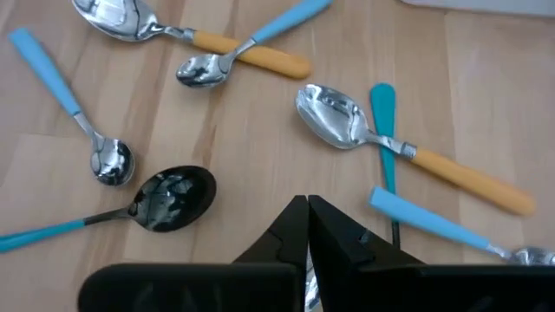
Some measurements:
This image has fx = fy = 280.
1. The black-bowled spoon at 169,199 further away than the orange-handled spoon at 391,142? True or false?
False
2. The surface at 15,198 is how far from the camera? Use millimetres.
196 mm
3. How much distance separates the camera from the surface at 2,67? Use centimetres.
22.2 cm
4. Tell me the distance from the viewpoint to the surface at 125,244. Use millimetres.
189 mm
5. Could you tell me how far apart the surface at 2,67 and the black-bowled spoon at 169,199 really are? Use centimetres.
18.5 cm
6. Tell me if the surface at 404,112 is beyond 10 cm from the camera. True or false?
True
